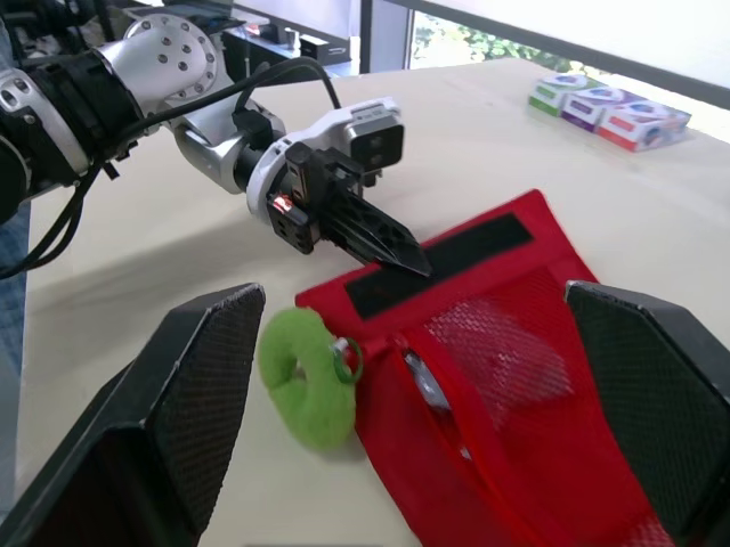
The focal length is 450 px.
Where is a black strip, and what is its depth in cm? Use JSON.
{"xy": [379, 291], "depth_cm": 25.6}
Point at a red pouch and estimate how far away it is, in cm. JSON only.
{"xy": [522, 466], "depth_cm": 20.6}
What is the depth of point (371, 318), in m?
0.25
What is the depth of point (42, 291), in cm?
31.4
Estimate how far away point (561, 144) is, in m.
0.53
